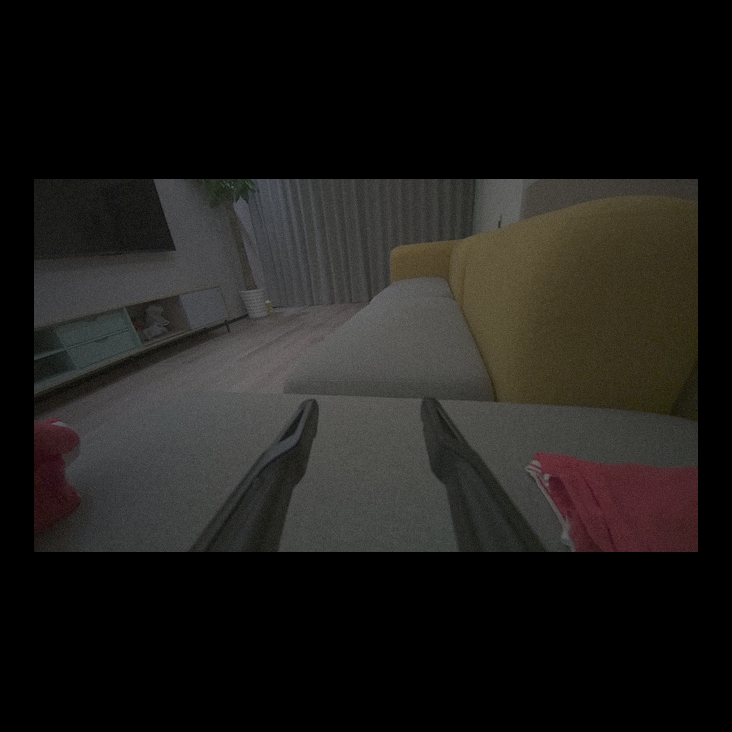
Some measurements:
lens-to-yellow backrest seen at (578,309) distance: 0.422 meters.
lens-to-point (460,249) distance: 1.734 meters.
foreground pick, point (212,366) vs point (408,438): Point (408,438).
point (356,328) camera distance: 0.967 meters.
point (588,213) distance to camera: 0.393 meters.
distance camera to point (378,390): 0.633 meters.
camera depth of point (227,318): 2.786 meters.
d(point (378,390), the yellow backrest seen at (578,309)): 0.418 meters.
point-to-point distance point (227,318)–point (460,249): 2.421 meters.
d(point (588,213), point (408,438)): 0.467 meters.
